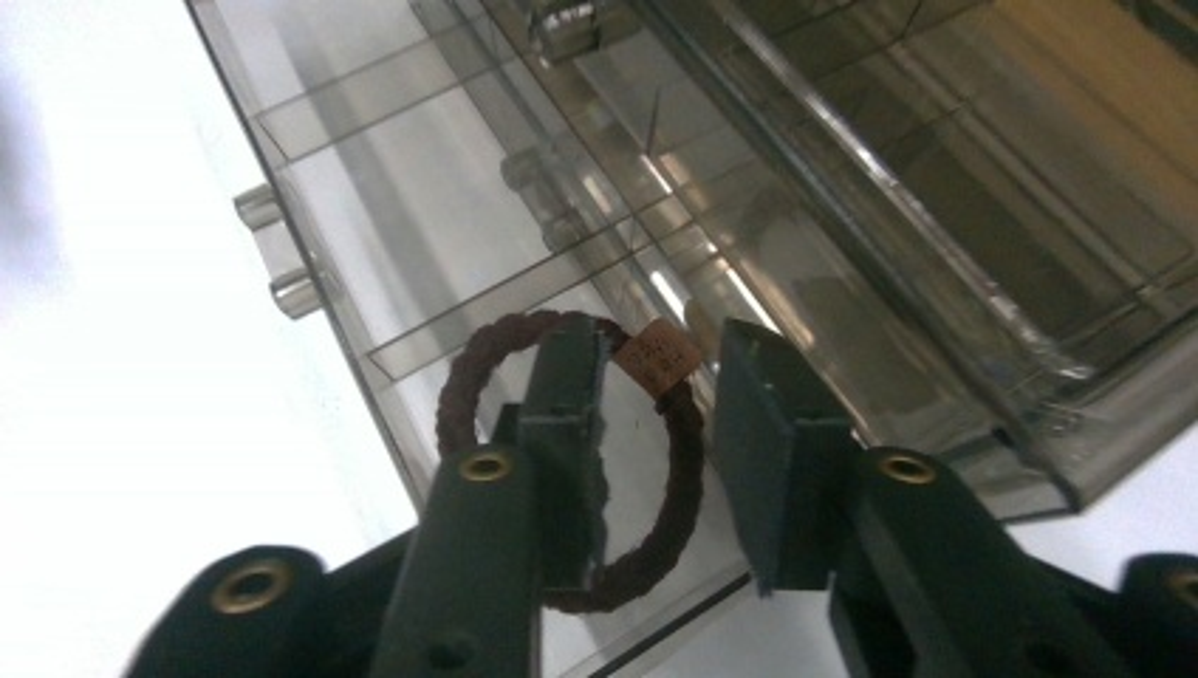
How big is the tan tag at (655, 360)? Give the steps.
True span ≈ 1.4 cm
Edges: (635, 381), (685, 331)
Span in pixels = sqrt((685 - 635)^2 + (381 - 331)^2) = 71 px
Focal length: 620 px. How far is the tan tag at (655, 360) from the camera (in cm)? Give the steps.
Depth = focal length * true span / span in pixels = 620 * 1.4 / 71 = 12.2 cm
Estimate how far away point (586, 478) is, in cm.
7.7
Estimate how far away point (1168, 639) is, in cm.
5.2
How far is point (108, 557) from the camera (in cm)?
15.5
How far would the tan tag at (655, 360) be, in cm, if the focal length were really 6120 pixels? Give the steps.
Depth = focal length * true span / span in pixels = 6120 * 1.4 / 71 = 120.7 cm
